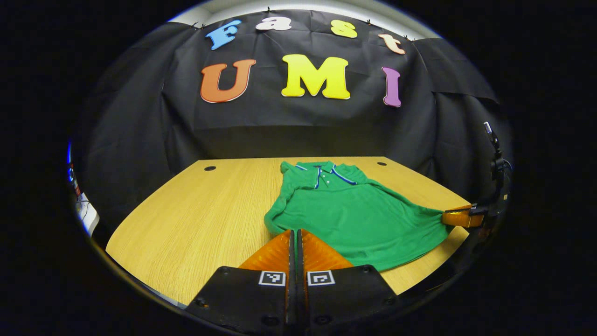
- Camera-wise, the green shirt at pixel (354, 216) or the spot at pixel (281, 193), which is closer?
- The green shirt at pixel (354, 216).
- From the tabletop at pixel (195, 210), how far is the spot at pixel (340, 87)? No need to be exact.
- 31 inches.
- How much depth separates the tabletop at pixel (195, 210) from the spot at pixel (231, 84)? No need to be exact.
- 11 inches.
